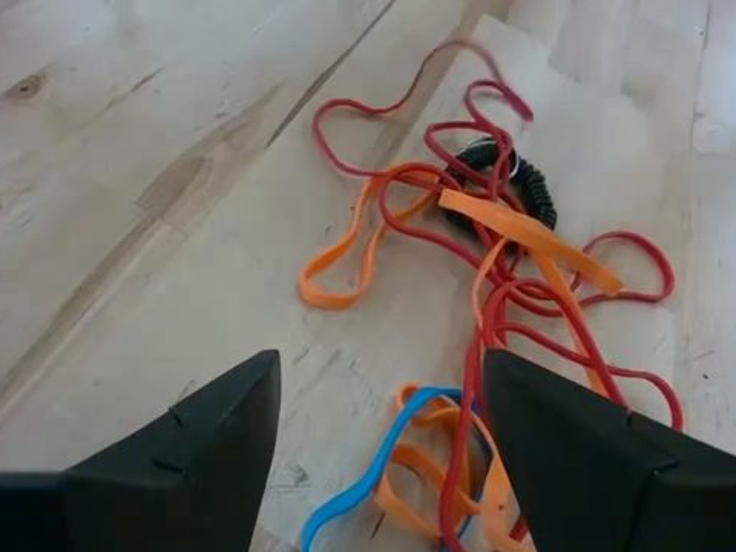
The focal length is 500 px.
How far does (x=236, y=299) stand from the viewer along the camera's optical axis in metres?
0.157

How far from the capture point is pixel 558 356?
0.590 feet

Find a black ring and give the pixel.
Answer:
(509,172)

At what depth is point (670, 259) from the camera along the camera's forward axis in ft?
0.734

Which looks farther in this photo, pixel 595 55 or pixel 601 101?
pixel 595 55

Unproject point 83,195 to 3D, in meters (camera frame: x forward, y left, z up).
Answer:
(0.160, 0.095, 0.027)

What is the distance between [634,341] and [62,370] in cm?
19.6

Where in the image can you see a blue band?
[382,456]

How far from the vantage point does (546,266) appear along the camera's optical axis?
18.2 cm

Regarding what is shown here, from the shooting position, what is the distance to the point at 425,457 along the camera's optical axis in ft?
0.468

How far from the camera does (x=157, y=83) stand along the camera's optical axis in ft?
0.635

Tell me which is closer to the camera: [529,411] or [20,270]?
[529,411]

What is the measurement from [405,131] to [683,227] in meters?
0.138

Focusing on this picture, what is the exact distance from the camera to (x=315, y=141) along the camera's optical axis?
20.1cm

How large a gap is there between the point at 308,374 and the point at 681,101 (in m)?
0.280

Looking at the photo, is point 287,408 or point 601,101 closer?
point 287,408

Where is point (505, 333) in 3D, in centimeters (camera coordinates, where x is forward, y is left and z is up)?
(17.5, -4.8, -2.0)

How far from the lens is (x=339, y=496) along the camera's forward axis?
0.134 meters

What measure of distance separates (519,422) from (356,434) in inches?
2.58
